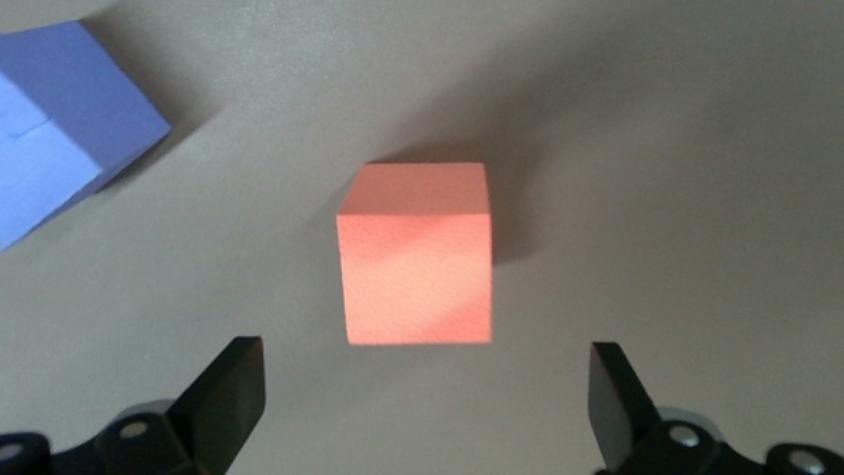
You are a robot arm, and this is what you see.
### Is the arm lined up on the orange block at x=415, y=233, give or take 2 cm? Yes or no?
no

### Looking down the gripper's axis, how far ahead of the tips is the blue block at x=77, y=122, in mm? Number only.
52

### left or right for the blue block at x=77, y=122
left

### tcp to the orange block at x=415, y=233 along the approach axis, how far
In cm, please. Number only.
4.9

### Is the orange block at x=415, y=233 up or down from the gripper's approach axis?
up

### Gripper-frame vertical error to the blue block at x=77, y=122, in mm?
up 73

